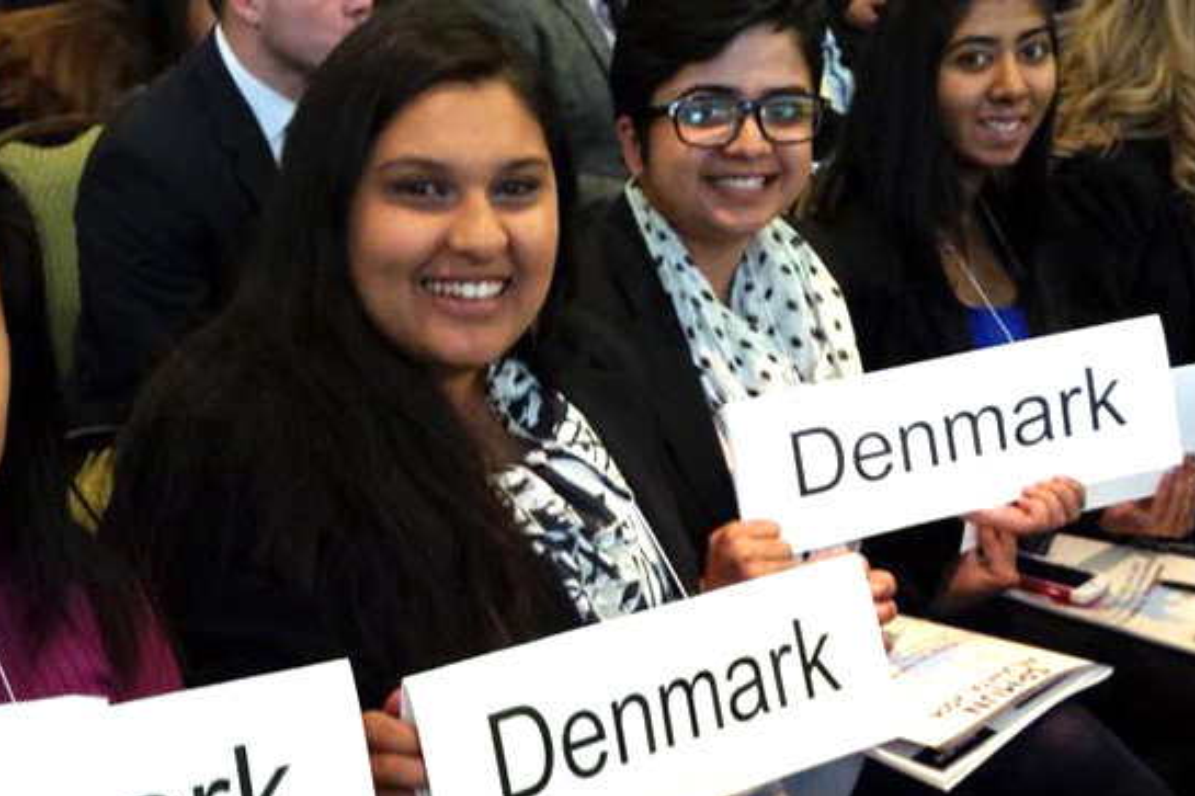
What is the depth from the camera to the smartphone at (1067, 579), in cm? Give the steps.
Edge pixels: (1016, 566), (1105, 594)
True size across the view ≈ 14.3 cm
Size in the image = √((1105 − 1016)² + (594 − 566)²) = 93 px
Focal length ≈ 1630 px
Depth = focal length × true size / size in the image = 1630 × 14.3 / 93 = 250.6 cm
